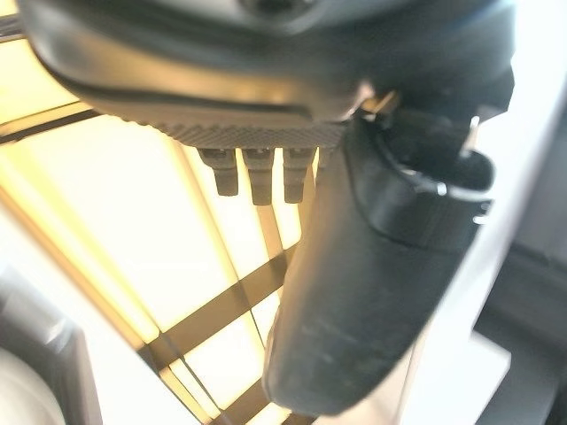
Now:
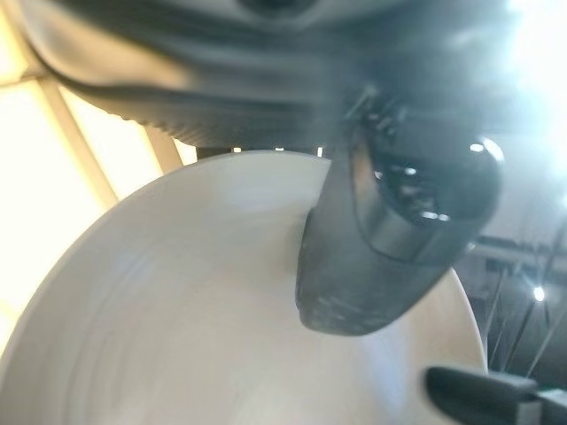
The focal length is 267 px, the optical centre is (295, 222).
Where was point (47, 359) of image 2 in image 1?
out of view
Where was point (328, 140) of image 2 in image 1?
moved
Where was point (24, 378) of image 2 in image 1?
out of view
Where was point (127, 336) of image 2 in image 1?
out of view
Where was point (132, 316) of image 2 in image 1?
out of view
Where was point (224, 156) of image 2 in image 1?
moved
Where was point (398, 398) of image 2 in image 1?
out of view
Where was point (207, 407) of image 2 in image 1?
out of view
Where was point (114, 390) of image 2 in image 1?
out of view
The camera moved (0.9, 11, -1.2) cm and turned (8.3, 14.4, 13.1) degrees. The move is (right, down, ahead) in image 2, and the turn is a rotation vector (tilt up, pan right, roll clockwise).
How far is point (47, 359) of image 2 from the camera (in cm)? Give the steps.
Same point in image 1: out of view, so can't triangulate
Depth by eye: about 7.3 cm
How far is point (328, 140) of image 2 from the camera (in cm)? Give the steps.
Same point in image 1: it moved, so can't triangulate
Depth by eye: about 7.4 cm
